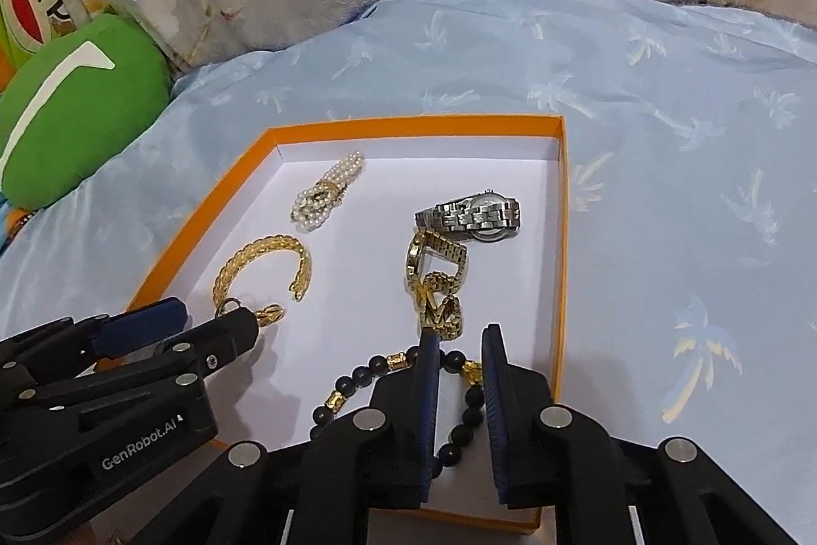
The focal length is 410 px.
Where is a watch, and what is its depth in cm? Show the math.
Location: (487, 215)
Edges: (436, 232), (519, 207)
Span in the image = sqrt((519 - 436)^2 + (232 - 207)^2) = 87 px
Physical span ≈ 4.2 cm
Distance from the camera = focal length * physical span / span in the image = 410 * 4.2 / 87 = 19.8 cm
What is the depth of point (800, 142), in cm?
20.1
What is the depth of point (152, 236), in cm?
25.2
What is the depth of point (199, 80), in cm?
44.3
